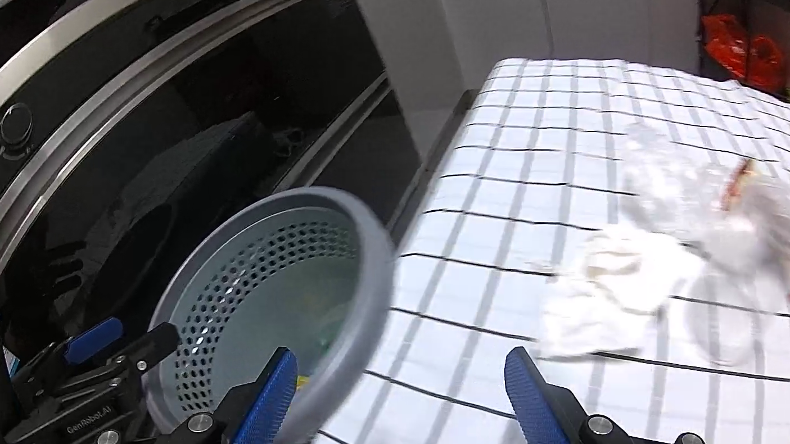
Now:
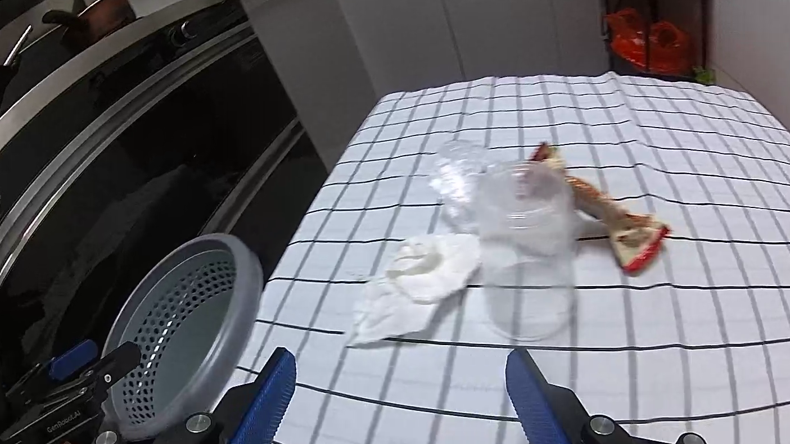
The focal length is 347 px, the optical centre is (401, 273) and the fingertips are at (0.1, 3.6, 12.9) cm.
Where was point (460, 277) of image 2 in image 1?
[668, 286]
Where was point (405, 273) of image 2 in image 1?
[610, 273]
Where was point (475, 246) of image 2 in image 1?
[680, 252]
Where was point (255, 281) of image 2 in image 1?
[385, 253]
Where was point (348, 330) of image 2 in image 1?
[538, 336]
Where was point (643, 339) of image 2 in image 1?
out of view
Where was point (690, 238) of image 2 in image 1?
out of view
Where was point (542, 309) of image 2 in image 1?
[732, 332]
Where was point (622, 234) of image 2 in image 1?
out of view
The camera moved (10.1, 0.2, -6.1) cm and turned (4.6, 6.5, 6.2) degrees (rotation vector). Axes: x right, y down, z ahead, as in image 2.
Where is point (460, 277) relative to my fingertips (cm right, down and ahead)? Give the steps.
Match in image 1: (668, 286)
Lens distortion: too large to triangulate
Depth ≈ 24.0 cm
Right of the camera = (x − centre x) × depth / focal length = (460 − 401) × 24.0 / 347 = 4.1 cm
Down from the camera = (y − centre y) × depth / focal length = (277 − 273) × 24.0 / 347 = 0.3 cm
Offset = (right, down, depth) − fingertips = (4.1, 0.3, 24.0) − (0.1, 3.6, 12.9) = (4.0, -3.3, 11.1) cm
Is that point where the fingertips would close? no
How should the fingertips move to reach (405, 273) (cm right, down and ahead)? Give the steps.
Match in image 1: (610, 273)
Lens distortion: too large to triangulate
Depth ≈ 25.0 cm
Right of the camera = (x − centre x) × depth / focal length = (405 − 401) × 25.0 / 347 = 0.3 cm
Down from the camera = (y − centre y) × depth / focal length = (273 − 273) × 25.0 / 347 = 0.0 cm
Offset = (right, down, depth) − fingertips = (0.3, 0.0, 25.0) − (0.1, 3.6, 12.9) = (0.2, -3.6, 12.1) cm
Is that point where the fingertips would close? no
